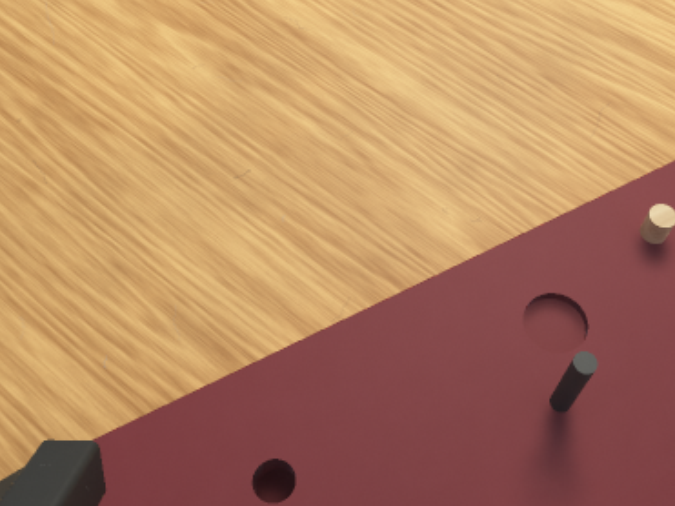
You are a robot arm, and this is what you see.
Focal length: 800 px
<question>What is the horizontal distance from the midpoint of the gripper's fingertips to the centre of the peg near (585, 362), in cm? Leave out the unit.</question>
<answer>6</answer>
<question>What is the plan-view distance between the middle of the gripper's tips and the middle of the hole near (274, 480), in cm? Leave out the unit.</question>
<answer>4</answer>
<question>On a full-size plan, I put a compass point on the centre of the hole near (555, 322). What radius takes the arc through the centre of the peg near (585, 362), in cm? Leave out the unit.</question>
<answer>2</answer>
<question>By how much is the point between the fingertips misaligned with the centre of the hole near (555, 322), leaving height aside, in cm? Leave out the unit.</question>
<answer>8</answer>
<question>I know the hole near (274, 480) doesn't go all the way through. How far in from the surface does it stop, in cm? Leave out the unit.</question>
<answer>1</answer>
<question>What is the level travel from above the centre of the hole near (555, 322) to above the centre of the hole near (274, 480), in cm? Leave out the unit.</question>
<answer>9</answer>
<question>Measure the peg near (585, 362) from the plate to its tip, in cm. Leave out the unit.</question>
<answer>3</answer>
